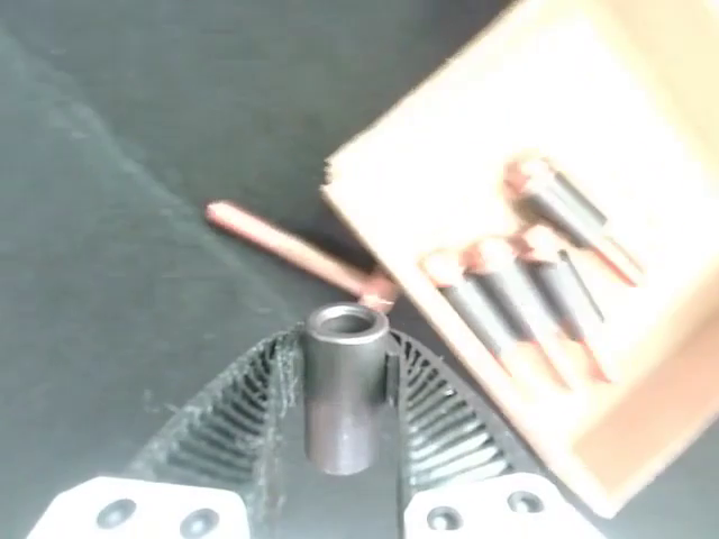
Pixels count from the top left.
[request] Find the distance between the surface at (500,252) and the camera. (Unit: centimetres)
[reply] The surface at (500,252) sits about 20.4 centimeters away.
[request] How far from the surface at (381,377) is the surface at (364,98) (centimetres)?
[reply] Looks like 12.5 centimeters.
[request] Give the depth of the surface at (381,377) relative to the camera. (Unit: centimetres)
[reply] Estimated at 12.2 centimeters.
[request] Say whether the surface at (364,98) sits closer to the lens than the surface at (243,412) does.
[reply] No.
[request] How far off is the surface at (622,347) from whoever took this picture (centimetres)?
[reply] The camera is 22.4 centimeters from the surface at (622,347).
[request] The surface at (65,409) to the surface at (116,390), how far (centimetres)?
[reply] Best guess: 2.0 centimeters.
